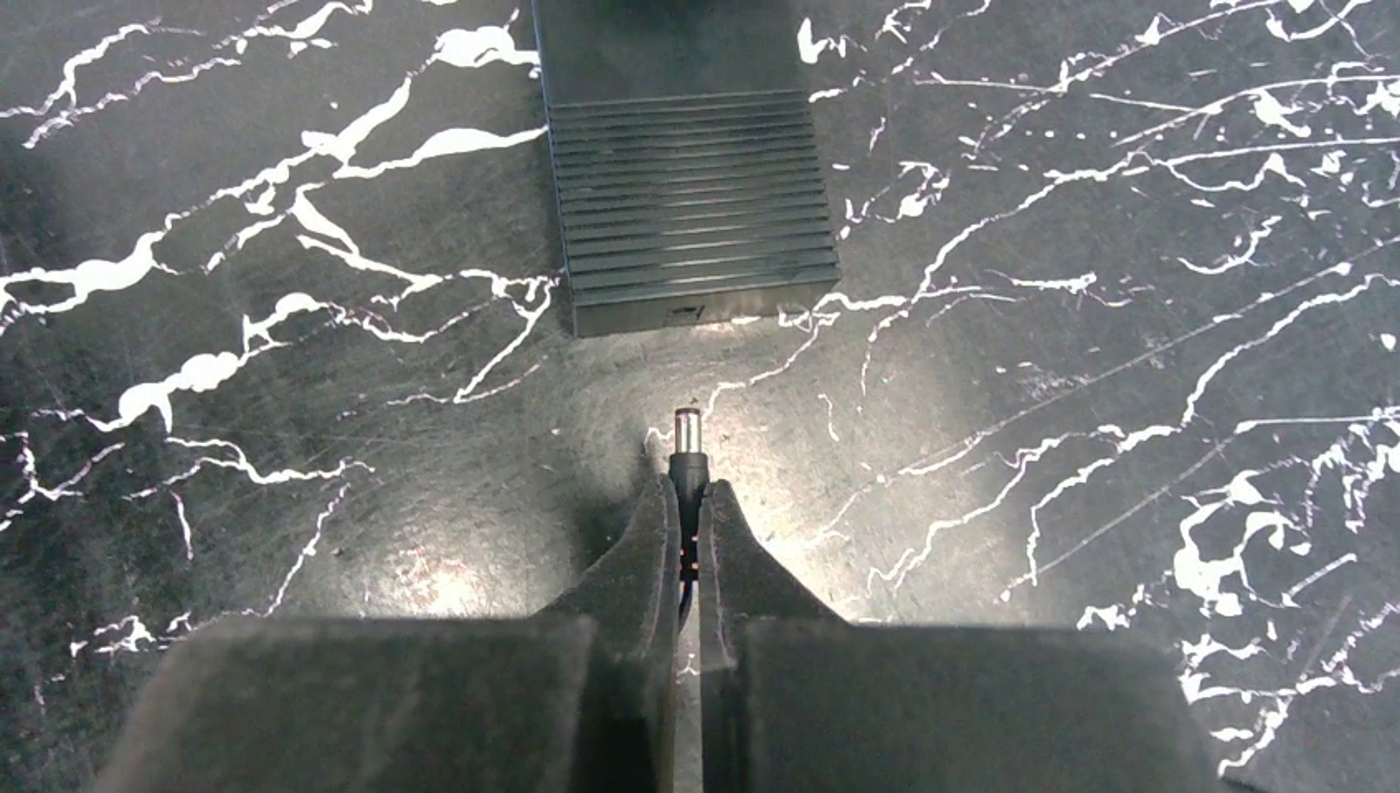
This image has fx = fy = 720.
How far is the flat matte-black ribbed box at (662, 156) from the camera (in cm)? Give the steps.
Physical size ≈ 6.5 cm
Edges: (552, 170), (814, 137)
Size in the image = √((814 − 552)² + (170 − 137)²) = 264 px
Distance = focal length × physical size / size in the image = 720 × 6.5 / 264 = 17.7 cm
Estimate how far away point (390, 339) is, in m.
0.18
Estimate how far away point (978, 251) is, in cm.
20.9
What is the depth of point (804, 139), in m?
0.18
